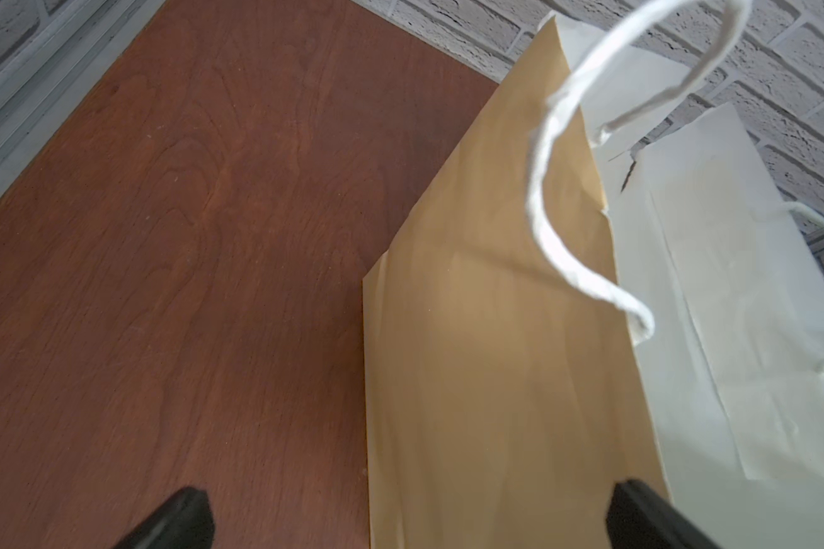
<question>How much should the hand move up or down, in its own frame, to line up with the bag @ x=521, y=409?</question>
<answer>1.5 in down.</answer>
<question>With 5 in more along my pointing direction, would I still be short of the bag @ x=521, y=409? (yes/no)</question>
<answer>No.</answer>
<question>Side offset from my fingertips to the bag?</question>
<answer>1.6 in right.</answer>
